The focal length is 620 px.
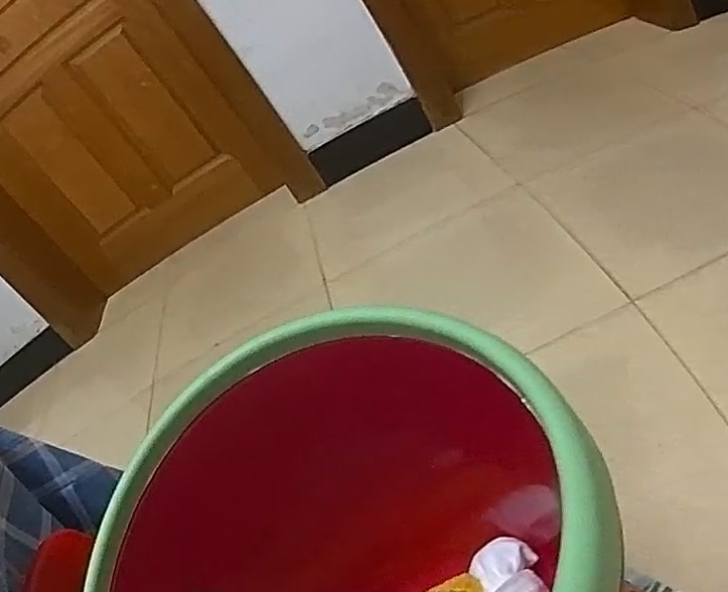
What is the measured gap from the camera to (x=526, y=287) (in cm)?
109.1

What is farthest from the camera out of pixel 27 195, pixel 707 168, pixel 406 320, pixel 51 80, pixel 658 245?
pixel 27 195

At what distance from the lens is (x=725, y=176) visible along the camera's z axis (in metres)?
1.08

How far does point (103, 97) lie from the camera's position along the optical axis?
173.6cm

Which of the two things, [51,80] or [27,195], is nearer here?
[51,80]

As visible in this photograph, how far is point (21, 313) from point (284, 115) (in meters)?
1.06

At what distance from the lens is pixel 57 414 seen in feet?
5.43

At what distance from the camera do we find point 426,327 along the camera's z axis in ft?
0.83

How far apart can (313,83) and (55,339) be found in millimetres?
1172

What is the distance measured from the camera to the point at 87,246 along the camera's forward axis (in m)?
1.98

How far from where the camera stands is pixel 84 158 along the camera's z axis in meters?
1.82

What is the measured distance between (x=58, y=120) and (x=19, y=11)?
0.39m

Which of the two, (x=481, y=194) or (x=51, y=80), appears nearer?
(x=481, y=194)

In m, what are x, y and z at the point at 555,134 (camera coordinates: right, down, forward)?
(0.471, -0.422, 1.467)

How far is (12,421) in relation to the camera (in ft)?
5.97

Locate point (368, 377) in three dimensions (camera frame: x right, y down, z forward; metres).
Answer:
(0.002, 0.040, 0.300)

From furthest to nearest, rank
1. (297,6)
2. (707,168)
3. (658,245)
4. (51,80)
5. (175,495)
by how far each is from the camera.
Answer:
1. (51,80)
2. (297,6)
3. (707,168)
4. (658,245)
5. (175,495)

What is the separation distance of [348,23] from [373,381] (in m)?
1.51

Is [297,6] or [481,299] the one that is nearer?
[481,299]

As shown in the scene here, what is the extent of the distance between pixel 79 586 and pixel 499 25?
1952mm

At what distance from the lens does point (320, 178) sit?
1.80 meters

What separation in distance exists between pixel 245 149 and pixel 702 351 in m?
1.49

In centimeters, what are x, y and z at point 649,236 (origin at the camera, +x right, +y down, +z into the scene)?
(51.8, -13.4, 104.9)
